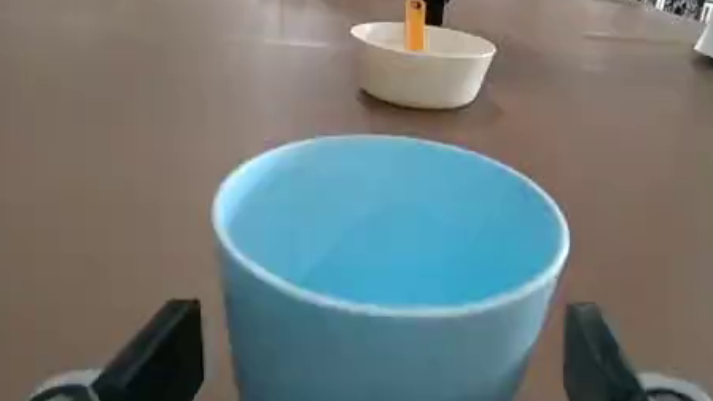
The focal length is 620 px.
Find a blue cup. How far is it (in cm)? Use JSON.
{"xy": [393, 263], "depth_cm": 17.5}
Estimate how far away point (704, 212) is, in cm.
36.0
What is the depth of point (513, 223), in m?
0.154
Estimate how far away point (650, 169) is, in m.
0.418
